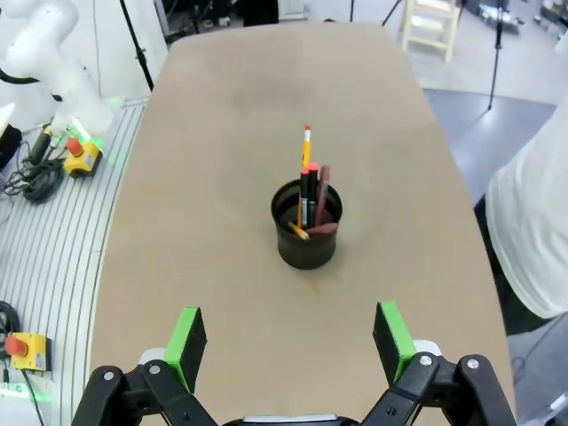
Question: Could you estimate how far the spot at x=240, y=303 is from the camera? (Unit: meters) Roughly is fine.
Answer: around 0.42 meters

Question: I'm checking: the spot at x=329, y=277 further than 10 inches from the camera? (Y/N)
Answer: Y

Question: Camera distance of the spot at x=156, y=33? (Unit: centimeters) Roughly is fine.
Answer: around 212 centimeters

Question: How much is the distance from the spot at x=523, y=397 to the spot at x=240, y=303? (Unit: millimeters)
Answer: around 1454 millimeters

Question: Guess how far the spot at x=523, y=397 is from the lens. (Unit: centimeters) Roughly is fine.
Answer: around 100 centimeters

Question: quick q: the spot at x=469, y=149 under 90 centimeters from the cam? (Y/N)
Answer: N

